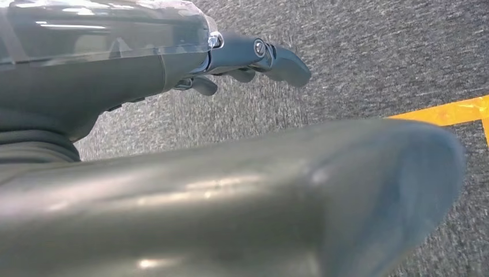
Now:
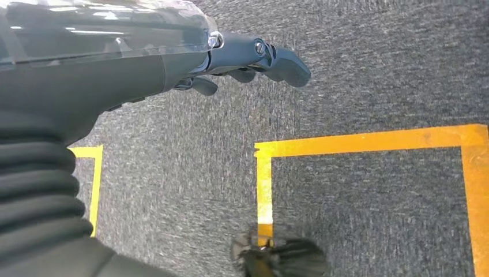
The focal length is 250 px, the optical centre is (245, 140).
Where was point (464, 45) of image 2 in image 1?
[469, 14]
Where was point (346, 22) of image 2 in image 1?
[340, 9]
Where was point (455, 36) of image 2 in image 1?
[458, 6]
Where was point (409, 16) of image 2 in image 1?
out of view
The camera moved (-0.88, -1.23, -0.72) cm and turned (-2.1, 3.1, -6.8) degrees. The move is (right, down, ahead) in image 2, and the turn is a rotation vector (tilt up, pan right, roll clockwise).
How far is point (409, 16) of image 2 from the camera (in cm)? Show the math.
Same point in image 1: out of view, so can't triangulate
Estimated depth ≈ 36.4 cm
